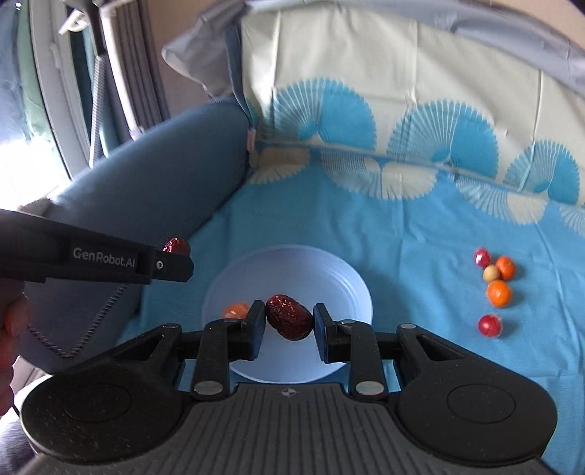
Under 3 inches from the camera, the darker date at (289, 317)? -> No
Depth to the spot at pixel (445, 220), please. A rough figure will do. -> 17 inches
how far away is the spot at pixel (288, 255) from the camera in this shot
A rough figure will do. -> 15 inches
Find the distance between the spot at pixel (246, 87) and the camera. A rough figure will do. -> 23 inches
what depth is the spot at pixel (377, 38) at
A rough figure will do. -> 17 inches
